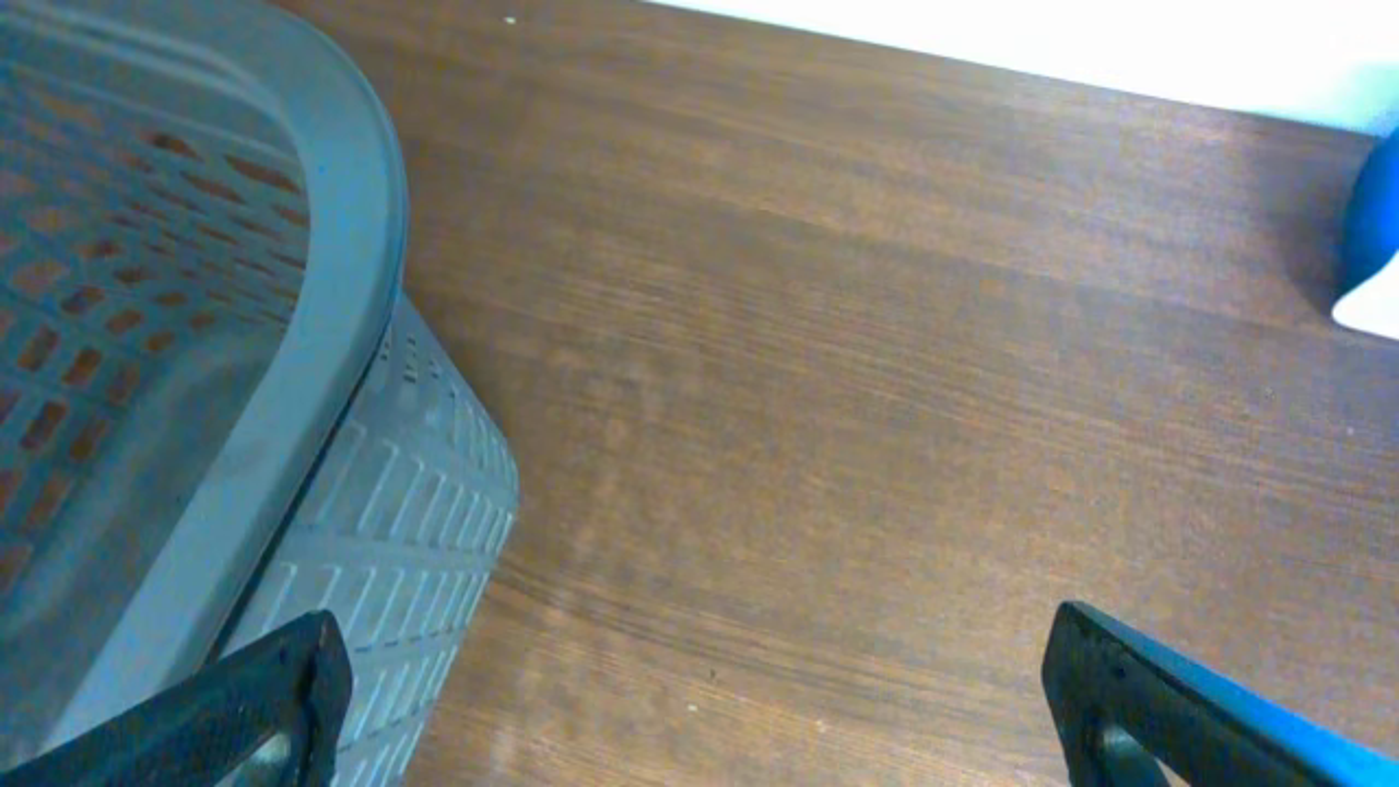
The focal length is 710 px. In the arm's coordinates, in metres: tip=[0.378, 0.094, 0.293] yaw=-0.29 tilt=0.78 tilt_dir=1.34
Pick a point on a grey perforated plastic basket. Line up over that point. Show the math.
Grey perforated plastic basket: pixel (221, 353)
Spot straight below the gripper: (733, 635)
Gap right in the picture ≈ -0.297 m
Gap up in the picture ≈ 0.152 m
Picture right, in the arm's axes = (cos(yaw), sin(yaw)) = (cos(-0.29), sin(-0.29)) = (0.958, -0.286)
Picture up, in the arm's axes = (-sin(yaw), cos(yaw)) = (0.286, 0.958)
Move = gap right · picture right + gap up · picture up = -0.297 · (0.958, -0.286) + 0.152 · (0.286, 0.958) = (-0.241, 0.231) m
Target = tip + move = (0.378, 0.094) + (-0.241, 0.231) = (0.137, 0.325) m
Length of the move = √((-0.241)² + 0.231²) = 0.334 m
Already lined up (within 0.02 m)? 0.334 ≥ 0.02, so no
